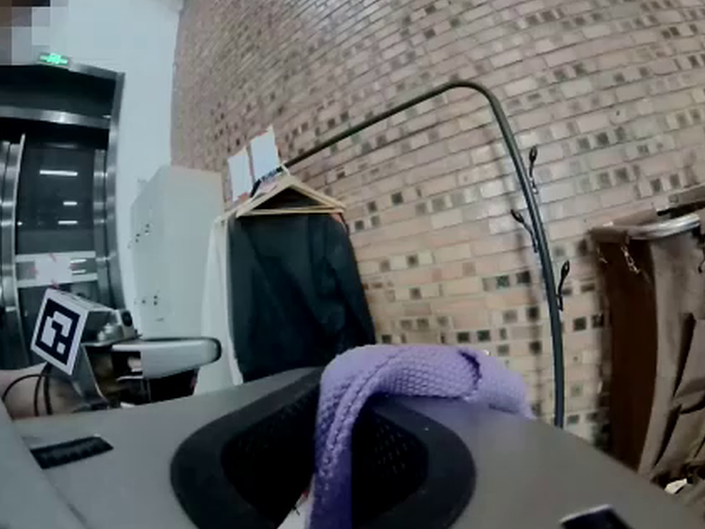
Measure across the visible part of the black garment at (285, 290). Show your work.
Actual span ≈ 46.7 cm
Edge pixels: (232, 301), (356, 276)
Span in pixels = sqrt((356 - 232)^2 + (301 - 276)^2) = 126 px
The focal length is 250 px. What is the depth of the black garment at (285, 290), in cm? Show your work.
Depth = focal length * actual span / span in pixels = 250 * 46.7 / 126 = 92.7 cm
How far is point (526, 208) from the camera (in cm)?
70.6
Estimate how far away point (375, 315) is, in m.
1.03
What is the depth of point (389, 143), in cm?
97.1
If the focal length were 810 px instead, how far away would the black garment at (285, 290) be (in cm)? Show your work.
Depth = focal length * actual span / span in pixels = 810 * 46.7 / 126 = 300.2 cm
